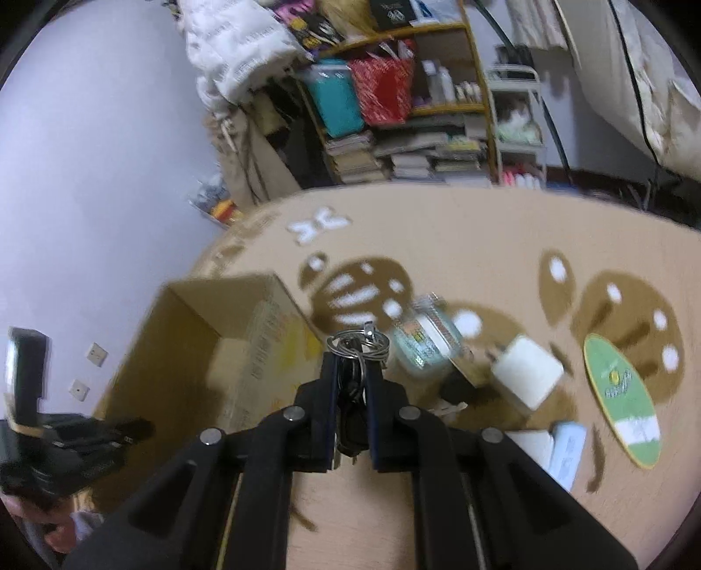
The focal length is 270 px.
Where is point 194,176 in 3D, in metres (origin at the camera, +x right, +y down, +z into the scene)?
(-0.760, -0.563, 1.087)

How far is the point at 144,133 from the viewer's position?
31.90 inches

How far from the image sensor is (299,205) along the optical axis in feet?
1.681

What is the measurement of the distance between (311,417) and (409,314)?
0.642 feet

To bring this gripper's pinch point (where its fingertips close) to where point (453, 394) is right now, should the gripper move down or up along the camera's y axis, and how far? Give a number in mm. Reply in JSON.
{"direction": "down", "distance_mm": 48}

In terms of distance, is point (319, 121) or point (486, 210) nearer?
point (486, 210)

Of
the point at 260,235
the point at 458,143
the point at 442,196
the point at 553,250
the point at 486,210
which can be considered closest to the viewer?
the point at 553,250

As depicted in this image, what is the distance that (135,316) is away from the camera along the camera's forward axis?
3.128ft

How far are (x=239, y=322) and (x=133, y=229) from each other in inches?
43.04

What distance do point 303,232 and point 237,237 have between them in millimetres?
203

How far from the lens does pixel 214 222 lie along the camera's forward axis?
124.3cm

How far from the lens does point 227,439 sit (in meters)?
0.066

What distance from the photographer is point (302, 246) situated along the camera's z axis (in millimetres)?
395

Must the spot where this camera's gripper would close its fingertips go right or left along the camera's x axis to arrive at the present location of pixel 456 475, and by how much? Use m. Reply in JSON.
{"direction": "right", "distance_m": 0.024}

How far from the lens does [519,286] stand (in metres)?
0.235

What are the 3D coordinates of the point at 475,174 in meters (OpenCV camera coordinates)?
(0.505, -0.469, 0.925)

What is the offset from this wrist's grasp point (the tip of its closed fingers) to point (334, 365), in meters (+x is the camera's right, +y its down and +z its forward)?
(-0.007, -0.007, -0.024)

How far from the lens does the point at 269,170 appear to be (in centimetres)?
107.0

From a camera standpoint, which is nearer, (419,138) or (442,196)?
(442,196)

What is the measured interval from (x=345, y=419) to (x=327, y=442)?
1.44 inches

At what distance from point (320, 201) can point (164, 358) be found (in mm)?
381

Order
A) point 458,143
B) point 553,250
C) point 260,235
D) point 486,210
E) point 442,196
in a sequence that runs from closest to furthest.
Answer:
point 553,250
point 486,210
point 442,196
point 260,235
point 458,143

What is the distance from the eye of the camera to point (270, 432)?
0.068 metres

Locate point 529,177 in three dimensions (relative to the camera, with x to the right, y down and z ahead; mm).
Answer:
(715, -451, 829)

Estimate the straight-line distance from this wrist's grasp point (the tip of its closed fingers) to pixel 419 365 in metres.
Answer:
0.096

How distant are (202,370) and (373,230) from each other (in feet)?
0.940

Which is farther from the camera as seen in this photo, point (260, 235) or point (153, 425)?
point (260, 235)
